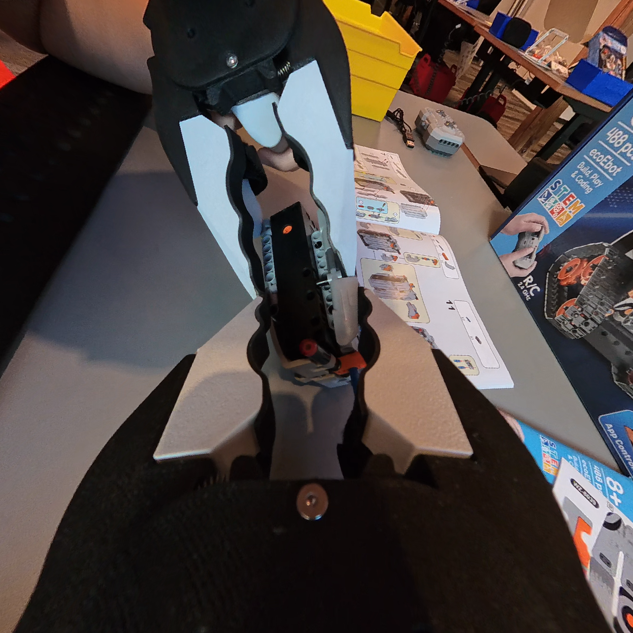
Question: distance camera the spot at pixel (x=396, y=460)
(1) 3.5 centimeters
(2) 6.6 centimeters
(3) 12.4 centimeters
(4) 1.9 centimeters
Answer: (2)

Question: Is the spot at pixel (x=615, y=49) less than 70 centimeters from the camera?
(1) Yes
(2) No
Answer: (2)

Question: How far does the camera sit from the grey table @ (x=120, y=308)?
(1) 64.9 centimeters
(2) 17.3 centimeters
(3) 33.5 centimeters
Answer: (2)

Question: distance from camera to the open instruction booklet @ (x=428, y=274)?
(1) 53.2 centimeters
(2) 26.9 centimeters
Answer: (2)

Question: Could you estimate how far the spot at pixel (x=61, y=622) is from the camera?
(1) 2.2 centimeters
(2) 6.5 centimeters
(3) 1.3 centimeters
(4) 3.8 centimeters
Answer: (4)

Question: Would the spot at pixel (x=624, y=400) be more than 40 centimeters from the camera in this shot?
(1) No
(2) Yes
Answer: (1)

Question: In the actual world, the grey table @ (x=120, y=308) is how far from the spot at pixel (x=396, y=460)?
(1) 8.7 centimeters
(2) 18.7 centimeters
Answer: (2)

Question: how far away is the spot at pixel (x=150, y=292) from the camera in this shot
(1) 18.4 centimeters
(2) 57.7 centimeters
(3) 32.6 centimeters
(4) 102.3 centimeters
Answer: (1)

